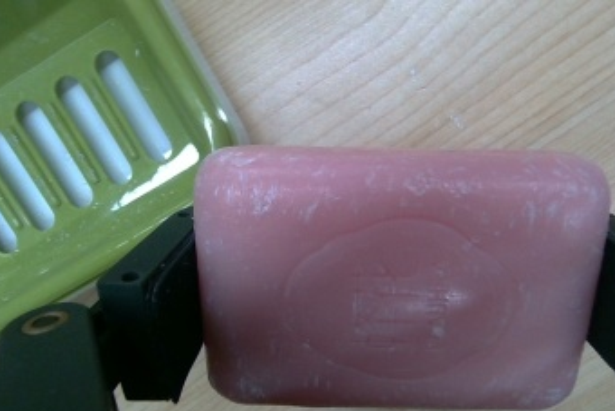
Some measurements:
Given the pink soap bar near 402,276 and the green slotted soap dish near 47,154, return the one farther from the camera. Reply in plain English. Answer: Seen from the camera, of the pink soap bar near 402,276 and the green slotted soap dish near 47,154 the further one is the green slotted soap dish.
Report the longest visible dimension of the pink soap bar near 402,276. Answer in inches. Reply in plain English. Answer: Judging from the image, the pink soap bar near 402,276 is about 3.0 inches long.
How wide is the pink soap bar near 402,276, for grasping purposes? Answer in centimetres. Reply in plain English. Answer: To fit around the pink soap bar near 402,276, the fingers should spread 5.0 centimetres.
